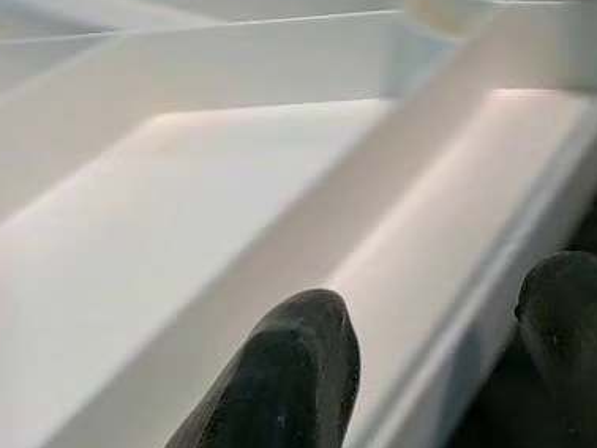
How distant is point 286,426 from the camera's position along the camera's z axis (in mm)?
66

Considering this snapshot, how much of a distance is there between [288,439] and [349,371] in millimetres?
27

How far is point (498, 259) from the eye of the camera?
0.127 m

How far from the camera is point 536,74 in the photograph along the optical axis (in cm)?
19.7

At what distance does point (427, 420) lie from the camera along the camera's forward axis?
0.109 metres

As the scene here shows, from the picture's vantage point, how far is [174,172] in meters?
0.192

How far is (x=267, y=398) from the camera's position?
6.9cm

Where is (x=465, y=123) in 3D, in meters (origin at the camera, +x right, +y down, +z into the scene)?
(0.050, -0.030, 0.189)

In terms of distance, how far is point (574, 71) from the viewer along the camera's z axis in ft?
0.644

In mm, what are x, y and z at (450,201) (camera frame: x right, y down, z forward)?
(41, -6, 170)

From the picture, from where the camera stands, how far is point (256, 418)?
6.6 cm

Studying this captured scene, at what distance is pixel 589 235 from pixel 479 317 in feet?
0.198

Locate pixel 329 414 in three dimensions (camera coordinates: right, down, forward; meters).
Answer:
(0.004, 0.023, 0.077)

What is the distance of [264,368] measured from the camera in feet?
0.239
